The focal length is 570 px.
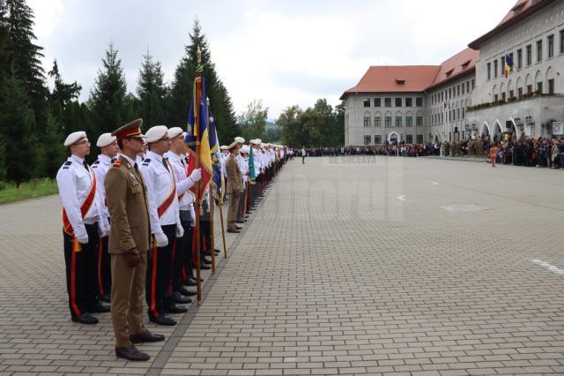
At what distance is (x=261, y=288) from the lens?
290 inches

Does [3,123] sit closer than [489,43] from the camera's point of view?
Yes

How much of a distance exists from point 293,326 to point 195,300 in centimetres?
158

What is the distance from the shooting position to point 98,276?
688cm

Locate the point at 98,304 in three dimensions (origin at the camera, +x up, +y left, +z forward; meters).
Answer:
(-1.33, 2.09, 6.50)

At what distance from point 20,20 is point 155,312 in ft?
190

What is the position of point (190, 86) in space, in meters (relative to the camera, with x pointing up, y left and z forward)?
(7.58, 6.79, 42.56)

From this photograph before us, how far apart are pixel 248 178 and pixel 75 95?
188 ft

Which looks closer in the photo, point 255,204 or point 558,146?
point 255,204

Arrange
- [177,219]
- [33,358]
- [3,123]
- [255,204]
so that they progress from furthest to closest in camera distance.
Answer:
[3,123] > [255,204] > [177,219] > [33,358]

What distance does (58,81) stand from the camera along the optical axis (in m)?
66.6

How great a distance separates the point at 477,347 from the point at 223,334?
92.0 inches

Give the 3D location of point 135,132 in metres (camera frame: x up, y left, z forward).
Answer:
(0.49, 1.30, 5.07)

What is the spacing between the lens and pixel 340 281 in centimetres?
766

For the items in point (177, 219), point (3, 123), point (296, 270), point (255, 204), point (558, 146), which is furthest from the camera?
point (558, 146)

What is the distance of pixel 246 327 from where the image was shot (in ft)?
18.9

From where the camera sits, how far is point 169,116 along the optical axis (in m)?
43.6

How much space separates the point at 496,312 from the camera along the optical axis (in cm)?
611

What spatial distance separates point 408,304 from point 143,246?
309 cm

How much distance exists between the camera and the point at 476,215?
14.2 metres

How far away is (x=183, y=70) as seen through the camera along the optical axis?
43438 millimetres

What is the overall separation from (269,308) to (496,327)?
2385mm

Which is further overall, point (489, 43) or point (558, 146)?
point (489, 43)
